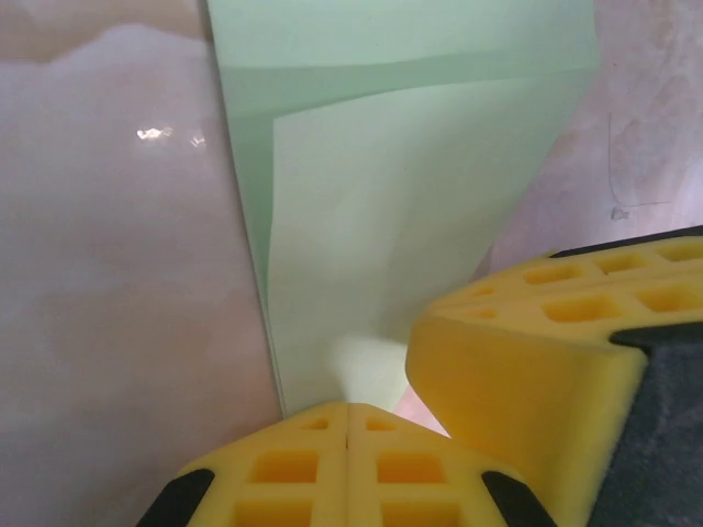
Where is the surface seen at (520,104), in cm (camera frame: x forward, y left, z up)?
(10.3, -4.2, 3.9)

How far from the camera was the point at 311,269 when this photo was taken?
0.08m

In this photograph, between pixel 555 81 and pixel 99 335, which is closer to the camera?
pixel 99 335

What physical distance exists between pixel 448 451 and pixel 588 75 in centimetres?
10.7

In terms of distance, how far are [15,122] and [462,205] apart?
0.273 ft

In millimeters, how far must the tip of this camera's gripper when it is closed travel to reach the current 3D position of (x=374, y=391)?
10

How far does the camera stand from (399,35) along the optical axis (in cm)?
7.9

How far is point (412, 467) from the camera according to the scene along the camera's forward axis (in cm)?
7.3

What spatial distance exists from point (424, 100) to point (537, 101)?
0.04m

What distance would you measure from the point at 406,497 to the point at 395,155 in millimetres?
60

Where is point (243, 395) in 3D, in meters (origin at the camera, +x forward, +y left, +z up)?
(0.079, 0.019, -0.024)

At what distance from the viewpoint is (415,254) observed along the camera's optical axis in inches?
3.76

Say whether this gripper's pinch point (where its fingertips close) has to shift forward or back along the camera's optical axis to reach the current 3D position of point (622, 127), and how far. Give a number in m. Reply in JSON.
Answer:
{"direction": "forward", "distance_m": 0.041}

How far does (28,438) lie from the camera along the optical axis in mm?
60

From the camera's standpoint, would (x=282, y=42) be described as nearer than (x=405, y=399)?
Yes

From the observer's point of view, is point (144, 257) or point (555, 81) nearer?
point (144, 257)

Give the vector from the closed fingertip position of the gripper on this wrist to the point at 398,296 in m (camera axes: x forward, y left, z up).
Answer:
(0.002, -0.011, 0.028)

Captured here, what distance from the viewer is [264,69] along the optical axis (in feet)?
0.22

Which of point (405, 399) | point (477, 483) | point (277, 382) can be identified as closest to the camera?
point (477, 483)

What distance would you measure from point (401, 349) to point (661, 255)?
54mm

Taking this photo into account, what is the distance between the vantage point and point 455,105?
0.299ft

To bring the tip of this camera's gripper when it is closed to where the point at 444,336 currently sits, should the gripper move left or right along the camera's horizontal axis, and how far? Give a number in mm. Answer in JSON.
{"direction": "right", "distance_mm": 18}

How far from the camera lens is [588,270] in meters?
0.08

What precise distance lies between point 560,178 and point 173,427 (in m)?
0.12

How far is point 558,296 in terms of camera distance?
0.07m

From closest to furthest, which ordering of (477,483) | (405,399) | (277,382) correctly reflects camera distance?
(477,483) < (277,382) < (405,399)

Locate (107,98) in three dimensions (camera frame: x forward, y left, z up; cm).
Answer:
(5.6, 3.1, 2.2)
